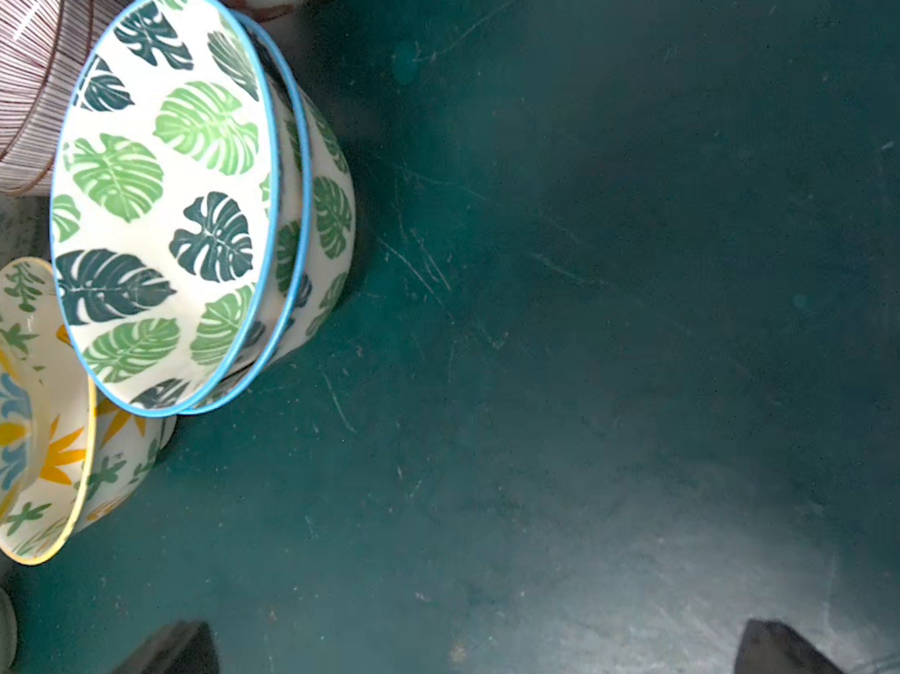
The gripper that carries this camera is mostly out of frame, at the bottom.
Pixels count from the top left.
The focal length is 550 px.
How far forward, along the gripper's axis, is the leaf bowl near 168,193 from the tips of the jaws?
17.0 centimetres

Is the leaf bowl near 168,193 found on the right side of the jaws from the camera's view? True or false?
false

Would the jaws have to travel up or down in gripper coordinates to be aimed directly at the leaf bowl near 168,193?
up

